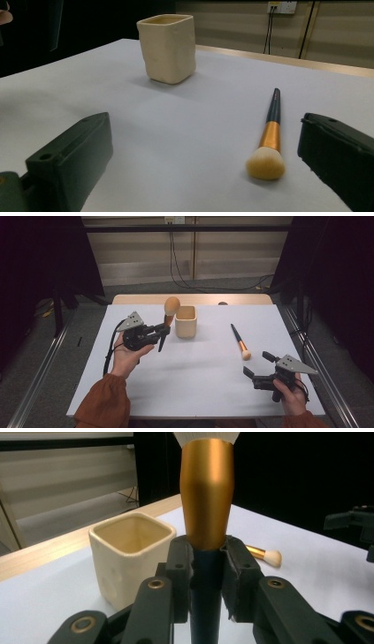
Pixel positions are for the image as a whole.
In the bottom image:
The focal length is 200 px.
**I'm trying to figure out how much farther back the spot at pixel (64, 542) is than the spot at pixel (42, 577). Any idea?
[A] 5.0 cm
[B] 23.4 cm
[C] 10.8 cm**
C

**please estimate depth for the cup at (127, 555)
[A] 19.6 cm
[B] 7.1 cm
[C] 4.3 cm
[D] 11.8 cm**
A

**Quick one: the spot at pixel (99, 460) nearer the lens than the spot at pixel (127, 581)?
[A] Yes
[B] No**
B

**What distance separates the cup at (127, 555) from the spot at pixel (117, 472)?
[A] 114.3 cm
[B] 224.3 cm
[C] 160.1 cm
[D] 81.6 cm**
C

